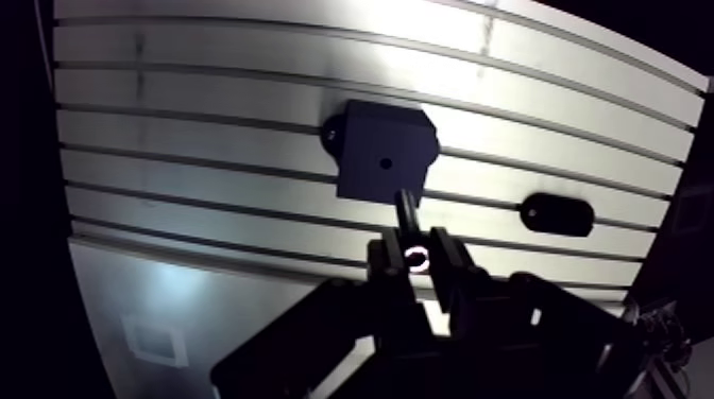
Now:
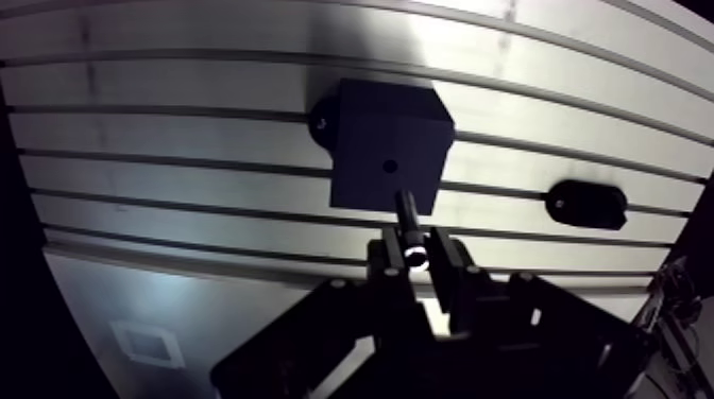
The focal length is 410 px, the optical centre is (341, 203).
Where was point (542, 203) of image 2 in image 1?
[517, 213]
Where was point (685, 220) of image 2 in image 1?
[654, 235]
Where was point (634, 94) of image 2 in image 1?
[595, 117]
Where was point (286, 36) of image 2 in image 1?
[306, 62]
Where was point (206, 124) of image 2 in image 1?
[235, 132]
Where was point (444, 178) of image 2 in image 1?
[427, 187]
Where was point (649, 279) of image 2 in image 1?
[624, 294]
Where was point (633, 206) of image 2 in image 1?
[602, 219]
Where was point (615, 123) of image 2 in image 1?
[579, 143]
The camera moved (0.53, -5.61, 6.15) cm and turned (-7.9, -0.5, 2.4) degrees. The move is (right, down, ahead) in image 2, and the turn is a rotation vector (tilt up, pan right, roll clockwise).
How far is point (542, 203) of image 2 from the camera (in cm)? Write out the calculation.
Same point in image 1: (517, 213)
Lens distortion: too large to triangulate
Estimated depth ≈ 36.9 cm
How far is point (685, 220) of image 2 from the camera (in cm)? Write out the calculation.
Same point in image 1: (654, 235)
Lens distortion: too large to triangulate
Estimated depth ≈ 38.0 cm
